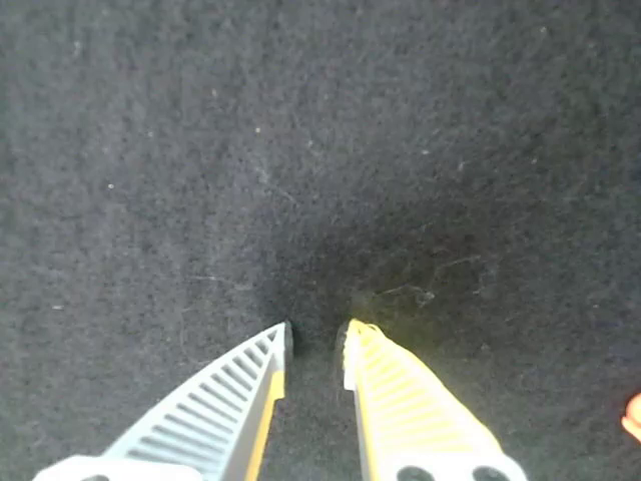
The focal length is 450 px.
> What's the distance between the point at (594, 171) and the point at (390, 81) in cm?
5.5 centimetres
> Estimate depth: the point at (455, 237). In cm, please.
12.2 centimetres
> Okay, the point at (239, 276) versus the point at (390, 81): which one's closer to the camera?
the point at (390, 81)
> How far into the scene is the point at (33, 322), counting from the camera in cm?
14.4 centimetres
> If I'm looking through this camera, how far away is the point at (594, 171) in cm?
11.2 centimetres
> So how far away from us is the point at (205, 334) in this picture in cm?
14.2 centimetres
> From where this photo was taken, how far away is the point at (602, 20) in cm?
9.7 centimetres
